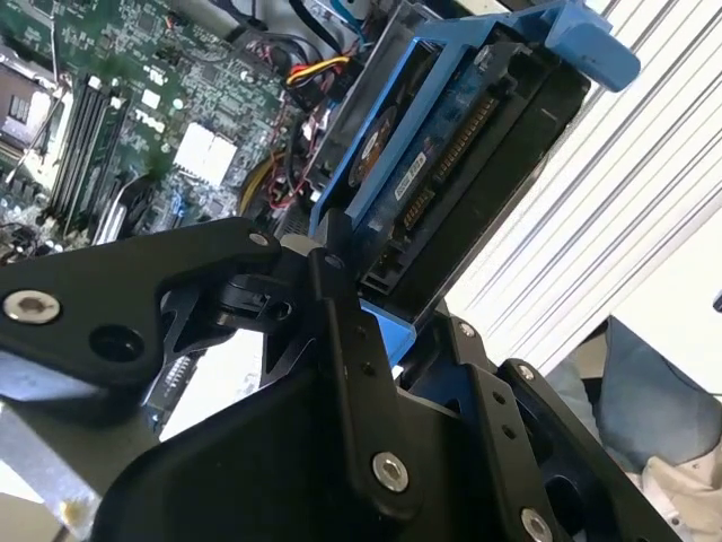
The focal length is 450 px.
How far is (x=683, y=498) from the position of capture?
80.3cm

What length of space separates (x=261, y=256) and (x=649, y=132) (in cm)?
43.7

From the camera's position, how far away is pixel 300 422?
0.07m

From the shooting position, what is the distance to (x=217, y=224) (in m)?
0.10

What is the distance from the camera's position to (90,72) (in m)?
0.37

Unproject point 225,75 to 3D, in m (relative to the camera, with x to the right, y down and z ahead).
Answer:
(-0.114, -0.164, 0.373)

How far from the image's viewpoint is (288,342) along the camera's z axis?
0.11 m

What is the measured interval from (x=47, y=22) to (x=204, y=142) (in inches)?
5.92

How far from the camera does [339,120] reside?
0.851 ft

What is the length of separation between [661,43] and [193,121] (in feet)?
1.33

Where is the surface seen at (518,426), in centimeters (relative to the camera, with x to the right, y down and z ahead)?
(3.1, 3.1, 8.7)

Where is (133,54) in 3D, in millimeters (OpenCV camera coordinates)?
(-189, -180, 369)

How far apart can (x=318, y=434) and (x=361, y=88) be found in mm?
223

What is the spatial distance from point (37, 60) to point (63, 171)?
0.304 ft

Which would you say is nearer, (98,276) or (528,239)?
(98,276)

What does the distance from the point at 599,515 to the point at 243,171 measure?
384 millimetres

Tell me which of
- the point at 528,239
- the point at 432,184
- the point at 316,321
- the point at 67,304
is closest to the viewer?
the point at 67,304

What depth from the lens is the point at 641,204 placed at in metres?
0.44

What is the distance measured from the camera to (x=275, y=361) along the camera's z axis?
10.6 cm

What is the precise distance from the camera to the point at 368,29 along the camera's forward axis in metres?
0.28

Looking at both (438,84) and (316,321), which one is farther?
(438,84)

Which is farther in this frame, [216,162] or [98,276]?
[216,162]

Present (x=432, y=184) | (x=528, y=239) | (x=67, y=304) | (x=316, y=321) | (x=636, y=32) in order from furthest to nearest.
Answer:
(x=528, y=239), (x=636, y=32), (x=432, y=184), (x=316, y=321), (x=67, y=304)
